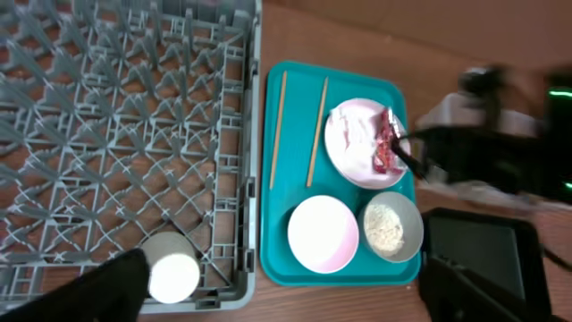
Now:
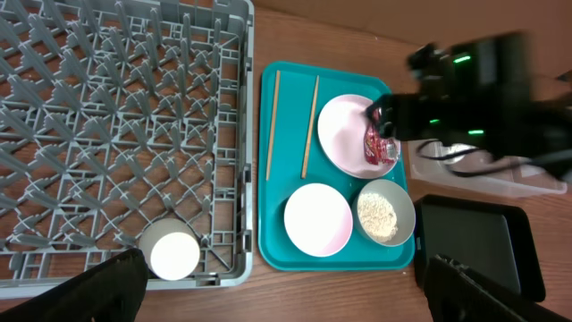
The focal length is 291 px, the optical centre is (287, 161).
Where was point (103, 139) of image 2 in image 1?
[98, 144]
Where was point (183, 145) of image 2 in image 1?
[183, 151]
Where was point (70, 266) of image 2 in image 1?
[63, 280]
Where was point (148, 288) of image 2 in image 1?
[145, 312]
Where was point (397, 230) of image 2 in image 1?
[403, 243]
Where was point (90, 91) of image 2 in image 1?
[85, 92]
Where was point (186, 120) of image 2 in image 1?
[187, 124]
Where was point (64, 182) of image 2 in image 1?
[57, 190]
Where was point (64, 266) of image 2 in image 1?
[58, 281]
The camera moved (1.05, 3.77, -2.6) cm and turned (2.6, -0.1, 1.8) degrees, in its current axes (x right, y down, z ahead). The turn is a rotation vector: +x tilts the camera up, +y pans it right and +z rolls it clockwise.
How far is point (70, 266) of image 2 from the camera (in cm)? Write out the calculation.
Same point in image 1: (63, 280)
Lens distortion: small
Without the rotation = (63, 280) rotated by (-2.6, 0.1, -1.8) degrees = (63, 303)
Disparity in y = 303 − 266 = 37 px
Pixels from centre = 303 − 161 = 142 px
Depth = (focal length × move down − pixels from centre × move ahead) ÷ disparity = (291 × 3.77 − 142 × (-2.6)) ÷ 37 = (1097.07 − (-369.2)) ÷ 37 = 1466.27 ÷ 37 = 39.6 cm
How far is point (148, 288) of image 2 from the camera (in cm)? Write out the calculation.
Same point in image 1: (145, 312)
Lens distortion: small
Without the rotation = (145, 312) rotated by (-2.6, 0.1, -1.8) degrees = (147, 334)
Disparity in y = 334 − 288 = 46 px
Pixels from centre = 334 − 161 = 173 px
Depth = (focal length × move down − pixels from centre × move ahead) ÷ disparity = (291 × 3.77 − 173 × (-2.6)) ÷ 46 = (1097.07 − (-449.8)) ÷ 46 = 1546.87 ÷ 46 = 33.6 cm
